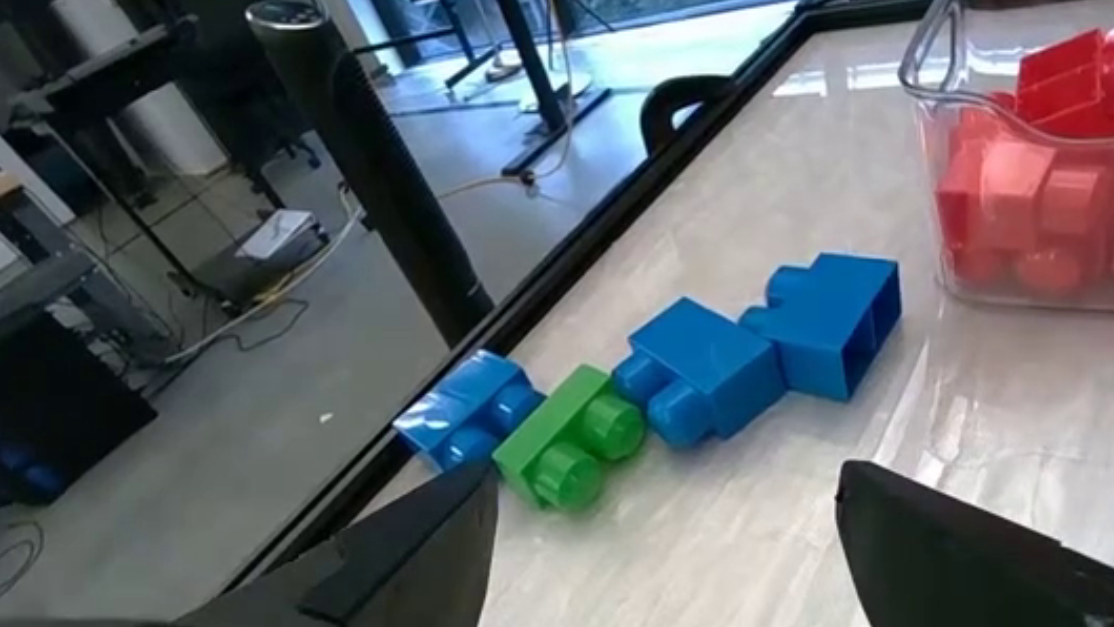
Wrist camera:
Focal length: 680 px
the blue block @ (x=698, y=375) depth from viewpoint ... 11.8 in
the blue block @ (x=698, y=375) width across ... 2.3 in
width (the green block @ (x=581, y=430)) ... 2.4 in
